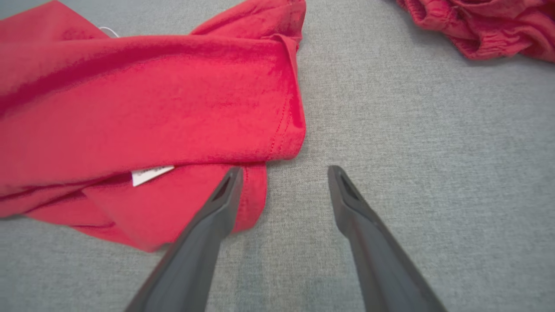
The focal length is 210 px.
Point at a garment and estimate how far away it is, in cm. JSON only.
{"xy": [152, 108], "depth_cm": 13.2}
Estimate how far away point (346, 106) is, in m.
0.156
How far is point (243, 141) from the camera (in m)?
0.125
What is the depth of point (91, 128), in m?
0.130
